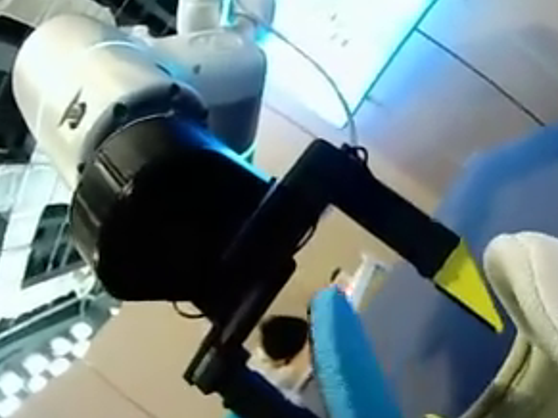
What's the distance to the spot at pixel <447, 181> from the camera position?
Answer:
About 1.95 m.
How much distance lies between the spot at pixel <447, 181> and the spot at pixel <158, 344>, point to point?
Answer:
The distance is about 2.06 m.
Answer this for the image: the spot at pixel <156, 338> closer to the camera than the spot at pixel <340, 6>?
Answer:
No
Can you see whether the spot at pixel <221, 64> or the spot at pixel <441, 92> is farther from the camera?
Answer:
The spot at pixel <441, 92> is more distant.
